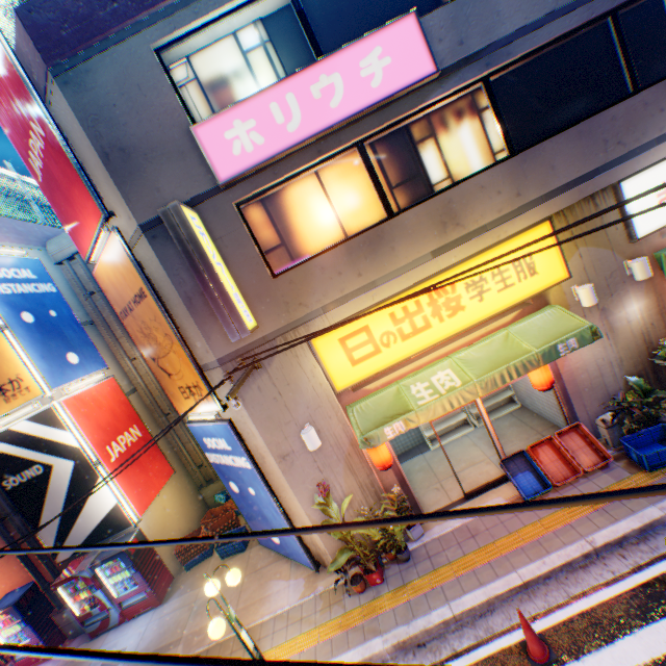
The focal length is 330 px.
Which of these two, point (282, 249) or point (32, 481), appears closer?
point (282, 249)

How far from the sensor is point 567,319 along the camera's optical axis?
6832mm

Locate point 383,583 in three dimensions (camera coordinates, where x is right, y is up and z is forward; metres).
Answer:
(1.08, -5.35, 7.12)

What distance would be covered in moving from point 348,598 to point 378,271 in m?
7.03

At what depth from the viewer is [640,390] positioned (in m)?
7.34

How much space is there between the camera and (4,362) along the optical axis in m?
9.12

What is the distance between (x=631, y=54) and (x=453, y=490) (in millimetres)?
10591

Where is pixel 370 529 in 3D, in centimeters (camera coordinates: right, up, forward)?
(81, -416, 707)

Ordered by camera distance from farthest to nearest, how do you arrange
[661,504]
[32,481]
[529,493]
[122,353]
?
[122,353] > [32,481] > [529,493] > [661,504]

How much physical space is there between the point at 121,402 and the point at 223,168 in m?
9.67

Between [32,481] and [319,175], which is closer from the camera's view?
[319,175]

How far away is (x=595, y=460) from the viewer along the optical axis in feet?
24.1

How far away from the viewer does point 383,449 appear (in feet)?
24.1

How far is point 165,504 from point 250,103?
1244cm

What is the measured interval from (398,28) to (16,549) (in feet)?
29.3

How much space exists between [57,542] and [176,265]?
9836 mm

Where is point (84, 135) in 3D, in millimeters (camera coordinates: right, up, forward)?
(-4632, 3680, 6215)

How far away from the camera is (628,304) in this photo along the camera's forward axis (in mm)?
7516

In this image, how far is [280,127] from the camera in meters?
6.18

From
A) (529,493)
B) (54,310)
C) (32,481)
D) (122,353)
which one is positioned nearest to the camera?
(529,493)

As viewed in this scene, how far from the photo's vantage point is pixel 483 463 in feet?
29.4

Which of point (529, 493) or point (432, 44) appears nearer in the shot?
point (432, 44)

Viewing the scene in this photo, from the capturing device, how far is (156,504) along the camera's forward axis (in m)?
11.3
